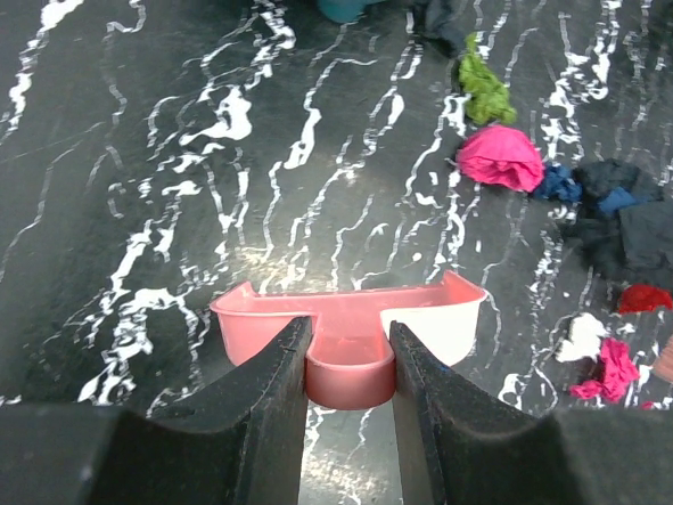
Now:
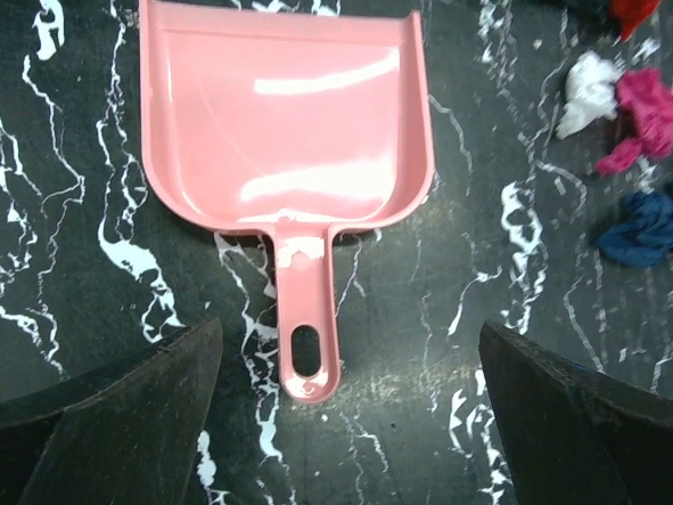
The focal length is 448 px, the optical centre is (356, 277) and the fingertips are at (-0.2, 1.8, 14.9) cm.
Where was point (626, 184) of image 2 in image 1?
[583, 407]
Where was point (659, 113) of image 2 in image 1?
[620, 373]
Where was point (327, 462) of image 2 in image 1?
[321, 504]
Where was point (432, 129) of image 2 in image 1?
[482, 316]
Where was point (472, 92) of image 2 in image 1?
[516, 306]
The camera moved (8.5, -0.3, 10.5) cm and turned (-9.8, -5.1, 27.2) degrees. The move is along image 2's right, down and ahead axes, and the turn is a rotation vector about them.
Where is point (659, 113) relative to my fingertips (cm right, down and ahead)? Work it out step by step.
In image 1: (620, 373)
Lens distortion: small
With the camera's turn undone = (620, 373) rotated by (9.8, 5.1, -27.2) degrees = (674, 153)
Disparity in y = 153 - 113 = 40 px
Pixels from centre = 153 - 277 = -124 px
Depth = (focal length * move down - pixels from centre * move ahead) / disparity = (448 * (-0.3) - (-124) * 10.5) / 40 = (-134.4 - (-1302)) / 40 = 1167.6 / 40 = 29.2 cm
Right of the camera ≈ 20.1 cm
Down from the camera ≈ -10.8 cm
Offset = (right, down, depth) - fingertips = (20.1, -10.8, 29.2) - (-0.2, 1.8, 14.9) = (20.3, -12.6, 14.3) cm
If I closed now, would that point be between the fingertips? no
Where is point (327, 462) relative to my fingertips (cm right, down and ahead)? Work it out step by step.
In image 1: (321, 504)
Lens distortion: small
With the camera's turn undone = (321, 504) rotated by (9.8, 5.1, -27.2) degrees = (444, 401)
Disparity in x = 444 - 327 = 117 px
Pixels from centre = 444 - 356 = 88 px
Depth = (focal length * move right - pixels from centre * move ahead) / disparity = (448 * 8.5 - 88 * 10.5) / 117 = (3808 - 924) / 117 = 2884 / 117 = 24.6 cm
Right of the camera = (x - centre x) * depth / focal length = (327 - 356) * 24.6 / 448 = -1.6 cm
Down from the camera = (y - centre y) * depth / focal length = (462 - 277) * 24.6 / 448 = 10.2 cm
Offset = (right, down, depth) - fingertips = (-1.6, 10.2, 24.6) - (-0.2, 1.8, 14.9) = (-1.4, 8.4, 9.7) cm
If I closed now, would that point be between the fingertips? no
